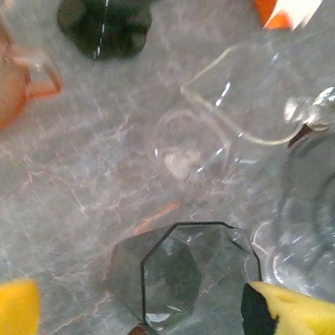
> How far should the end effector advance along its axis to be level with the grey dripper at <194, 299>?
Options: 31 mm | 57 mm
57 mm
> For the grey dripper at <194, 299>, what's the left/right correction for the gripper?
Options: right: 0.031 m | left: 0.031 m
right: 0.031 m
